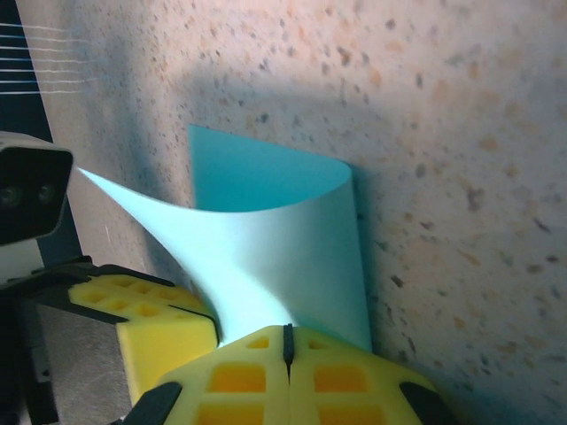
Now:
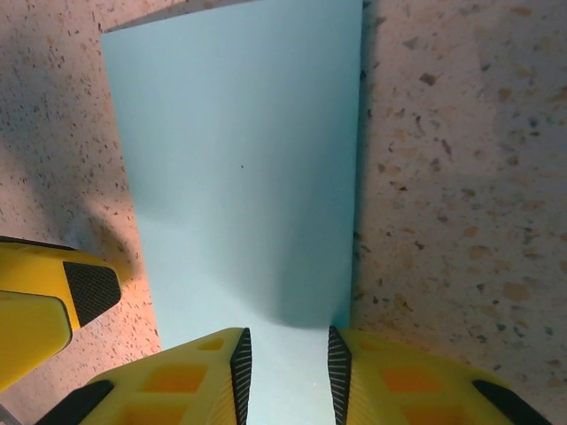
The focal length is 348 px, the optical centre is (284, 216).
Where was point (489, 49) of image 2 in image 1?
[445, 279]
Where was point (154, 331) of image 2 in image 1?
hidden
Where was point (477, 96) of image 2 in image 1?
[437, 314]
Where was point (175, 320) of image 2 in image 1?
hidden
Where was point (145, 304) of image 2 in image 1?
hidden
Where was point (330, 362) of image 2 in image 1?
on the gripper
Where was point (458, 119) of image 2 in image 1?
[421, 326]
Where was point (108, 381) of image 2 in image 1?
on the gripper
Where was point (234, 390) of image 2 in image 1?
on the gripper
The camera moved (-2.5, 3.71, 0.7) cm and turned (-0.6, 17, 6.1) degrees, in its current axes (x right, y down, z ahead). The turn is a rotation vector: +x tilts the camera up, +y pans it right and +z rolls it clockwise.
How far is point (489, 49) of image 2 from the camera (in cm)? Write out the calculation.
In image 1: (445, 279)
Lens distortion: small
Without the rotation = (445, 279) rotated by (0.6, -17, -6.1) degrees = (337, 259)
Parallax in y = 259 - 49 = 210 px
Pixels from centre = 259 - 216 = 43 px
Depth = (focal length × move down - pixels from centre × move ahead) / parallax = (348 × 3.71 - 43 × 0.7) / 210 = (1291.08 - 30.1) / 210 = 1260.98 / 210 = 6.0 cm
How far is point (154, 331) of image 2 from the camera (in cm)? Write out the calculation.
In image 1: hidden, so can't triangulate
Depth ≈ 16.2 cm
